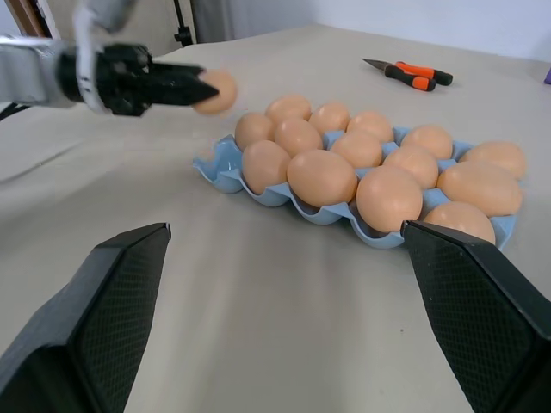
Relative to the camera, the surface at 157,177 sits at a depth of 33.0 cm.
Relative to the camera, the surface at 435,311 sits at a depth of 8.4 cm.
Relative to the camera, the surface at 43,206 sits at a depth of 29.9 cm.
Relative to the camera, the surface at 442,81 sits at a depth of 50.2 cm.
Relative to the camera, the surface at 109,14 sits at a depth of 25.1 cm.
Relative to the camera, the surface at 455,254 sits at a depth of 7.6 cm.
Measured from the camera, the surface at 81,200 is 30.4 cm away.
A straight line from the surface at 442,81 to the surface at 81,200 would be 50.2 cm long.
